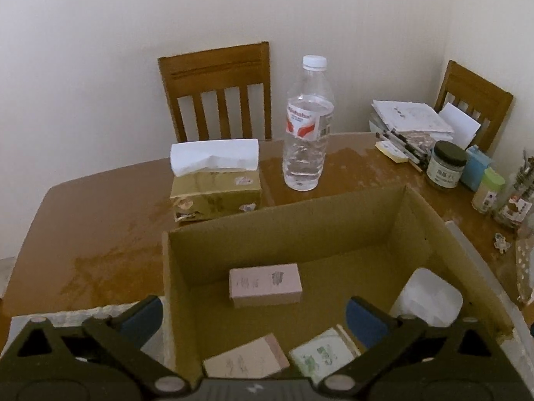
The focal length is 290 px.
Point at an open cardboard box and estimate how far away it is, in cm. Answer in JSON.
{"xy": [281, 210], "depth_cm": 29.2}
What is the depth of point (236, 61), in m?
0.871
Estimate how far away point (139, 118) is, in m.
0.964
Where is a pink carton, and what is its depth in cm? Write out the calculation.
Location: (265, 290)
Edge pixels: (229, 289), (301, 282)
Span in the image = √((301 - 229)² + (289 - 282)²) = 72 px
Actual span ≈ 8.0 cm
Distance from the camera = focal length × actual span / span in the image = 290 × 8.0 / 72 = 32.2 cm
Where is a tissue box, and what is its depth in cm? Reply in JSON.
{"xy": [216, 179], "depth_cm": 41.2}
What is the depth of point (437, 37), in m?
0.914
